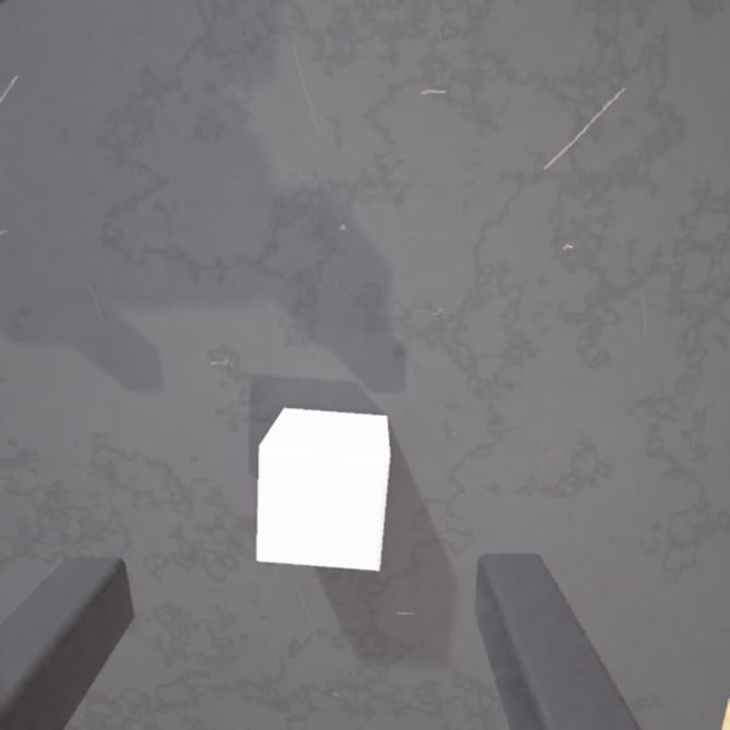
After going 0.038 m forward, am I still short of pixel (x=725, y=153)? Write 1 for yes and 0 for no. 1
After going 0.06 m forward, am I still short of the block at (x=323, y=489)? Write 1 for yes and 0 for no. 0
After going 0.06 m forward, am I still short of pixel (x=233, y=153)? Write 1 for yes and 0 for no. 1
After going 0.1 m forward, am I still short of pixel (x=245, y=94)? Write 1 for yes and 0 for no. 0
